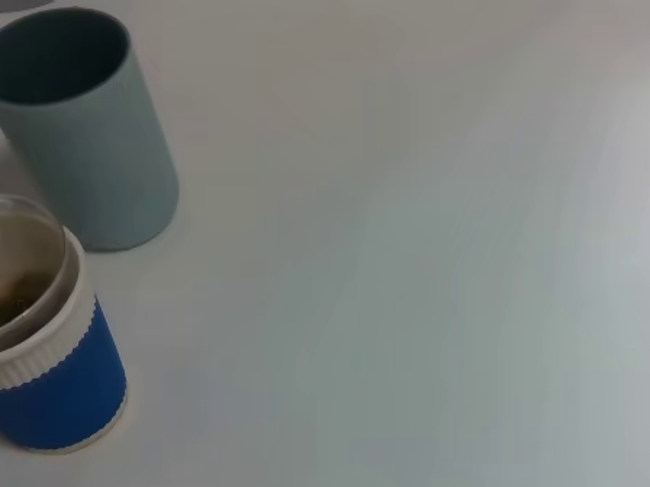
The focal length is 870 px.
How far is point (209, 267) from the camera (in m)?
0.449
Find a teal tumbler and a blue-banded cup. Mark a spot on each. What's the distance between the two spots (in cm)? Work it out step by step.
Teal tumbler: pixel (83, 134), depth ≈ 39.0 cm
Blue-banded cup: pixel (42, 361), depth ≈ 32.7 cm
Difference in the image plane ≈ 10.0 cm
Depth difference = 39.0 − 32.7 = 6.3 cm
Distance = √(difference in the image plane² + depth difference²) = √(10.0² + 6.3²) = 11.8 cm
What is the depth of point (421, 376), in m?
0.403
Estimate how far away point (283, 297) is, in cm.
43.5
